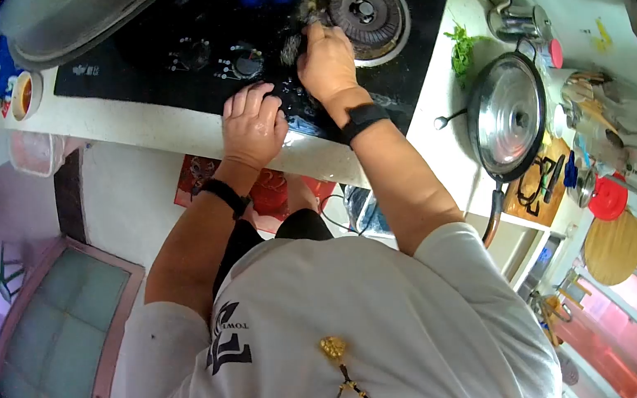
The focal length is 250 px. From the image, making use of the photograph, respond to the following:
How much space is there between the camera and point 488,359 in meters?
0.128

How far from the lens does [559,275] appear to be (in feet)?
3.494

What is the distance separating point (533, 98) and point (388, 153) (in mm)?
537

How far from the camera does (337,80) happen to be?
1.038 feet

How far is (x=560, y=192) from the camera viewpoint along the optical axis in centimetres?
73.7

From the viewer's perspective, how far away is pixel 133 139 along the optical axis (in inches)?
14.00

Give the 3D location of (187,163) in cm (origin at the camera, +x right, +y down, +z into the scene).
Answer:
(-62.9, -17.1, 109.2)

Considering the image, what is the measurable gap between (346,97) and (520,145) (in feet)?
1.707

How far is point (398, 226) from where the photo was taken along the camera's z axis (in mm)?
301

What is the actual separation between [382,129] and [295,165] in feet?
0.671

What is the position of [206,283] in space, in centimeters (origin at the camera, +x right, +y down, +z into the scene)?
(-12.8, 9.6, 25.8)

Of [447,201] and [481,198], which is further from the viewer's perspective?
[481,198]

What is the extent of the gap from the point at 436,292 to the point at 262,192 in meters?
1.100

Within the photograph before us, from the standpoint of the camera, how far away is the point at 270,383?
136mm

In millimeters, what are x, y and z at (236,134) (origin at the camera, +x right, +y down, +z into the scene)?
(-126, -98, 365)

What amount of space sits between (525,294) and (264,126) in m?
1.866

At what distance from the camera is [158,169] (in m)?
1.002

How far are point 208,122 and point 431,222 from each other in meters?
0.368

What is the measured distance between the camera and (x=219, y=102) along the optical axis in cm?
37.0
